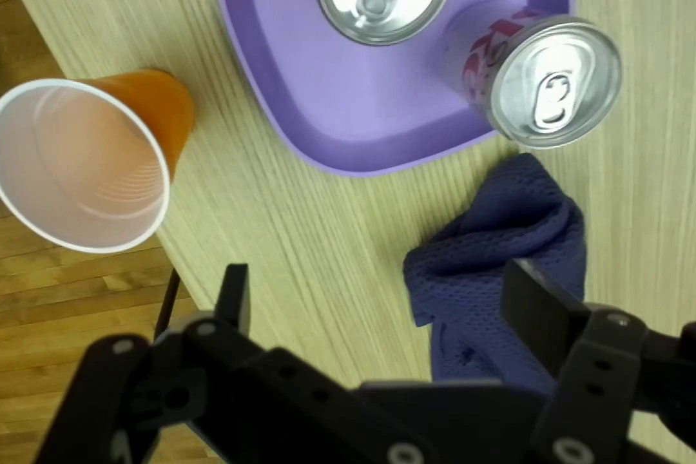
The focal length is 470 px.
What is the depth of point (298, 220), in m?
0.366
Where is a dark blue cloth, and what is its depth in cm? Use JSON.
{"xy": [490, 276], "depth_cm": 30.9}
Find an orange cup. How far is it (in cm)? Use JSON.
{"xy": [77, 168], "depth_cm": 27.6}
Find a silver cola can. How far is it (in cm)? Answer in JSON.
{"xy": [554, 96], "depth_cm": 20.5}
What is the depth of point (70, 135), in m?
0.271
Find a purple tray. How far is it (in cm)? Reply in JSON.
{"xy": [361, 122], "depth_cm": 32.2}
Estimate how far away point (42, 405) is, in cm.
167.4
